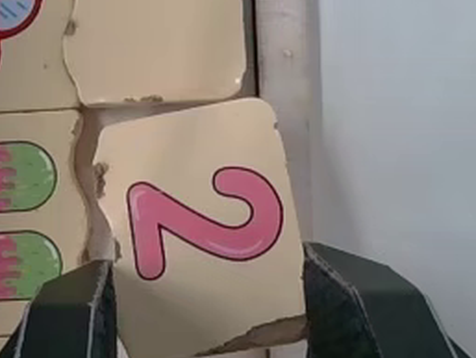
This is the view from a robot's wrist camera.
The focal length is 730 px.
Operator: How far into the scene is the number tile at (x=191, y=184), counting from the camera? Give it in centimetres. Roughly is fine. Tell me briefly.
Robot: The estimated depth of the number tile at (x=191, y=184) from the camera is 10 cm.
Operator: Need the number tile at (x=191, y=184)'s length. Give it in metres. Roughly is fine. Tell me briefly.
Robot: Measured end to end, the number tile at (x=191, y=184) is approximately 0.03 m.
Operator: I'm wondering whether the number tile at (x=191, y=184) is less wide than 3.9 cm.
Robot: Yes
